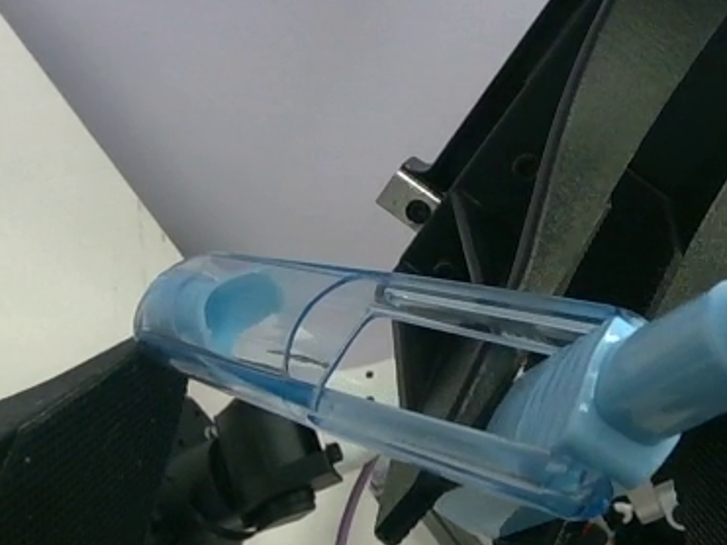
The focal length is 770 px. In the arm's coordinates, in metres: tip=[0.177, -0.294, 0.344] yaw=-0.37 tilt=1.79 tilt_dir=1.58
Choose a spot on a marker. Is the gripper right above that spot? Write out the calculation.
Marker: at (704, 359)
Going straight down, the gripper lands at: (408, 371)
Gap right in the image ≈ -0.021 m (measured parallel to the ground, though from here the point appears right of the landing spot)
Gap up in the image ≈ -0.065 m
Image right, in the arm's axes = (cos(yaw), sin(yaw)) = (cos(-0.37), sin(-0.37)) = (0.932, -0.362)
Image up, in the arm's axes = (-sin(yaw), cos(yaw)) = (0.362, 0.932)
Move = gap right · image right + gap up · image up = -0.021 · (0.932, -0.362) + (-0.065) · (0.362, 0.932) = (-0.043, -0.053) m
Goal = tip + move = (0.177, -0.294) + (-0.043, -0.053) = (0.134, -0.347) m
Distance to move = √((-0.043)² + (-0.053)²) = 0.068 m
Lined up (within 0.02 m)? 0.068 ≥ 0.02, so no
